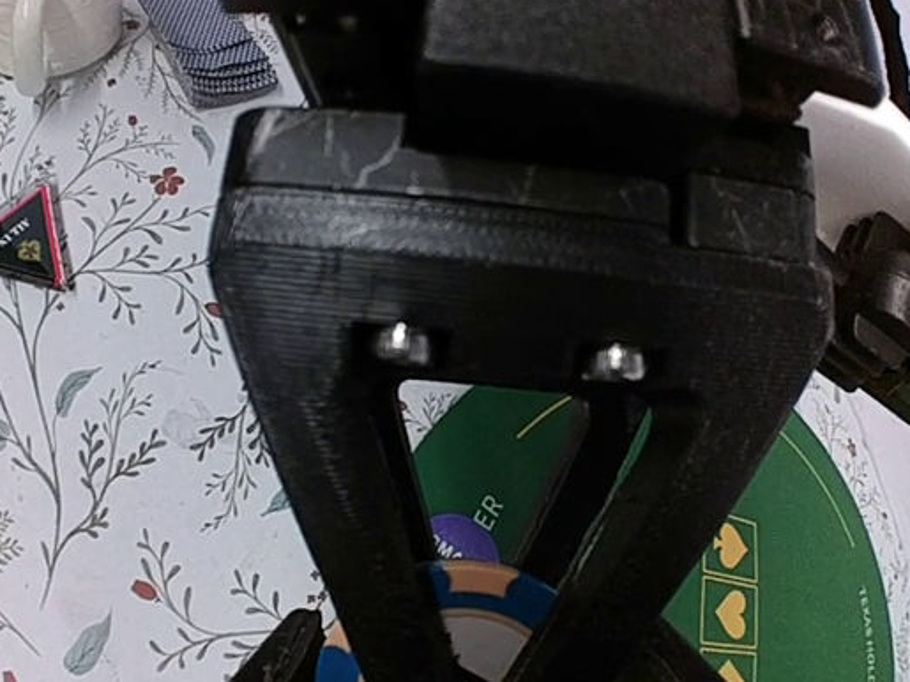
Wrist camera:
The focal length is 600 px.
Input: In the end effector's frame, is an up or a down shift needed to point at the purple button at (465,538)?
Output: Down.
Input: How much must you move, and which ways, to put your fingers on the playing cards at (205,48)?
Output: 0.156 m left, 0.105 m up and 0.295 m forward.
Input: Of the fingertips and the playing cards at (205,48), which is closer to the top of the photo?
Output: The playing cards at (205,48).
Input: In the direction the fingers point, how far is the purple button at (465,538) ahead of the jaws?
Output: Approx. 0.140 m.
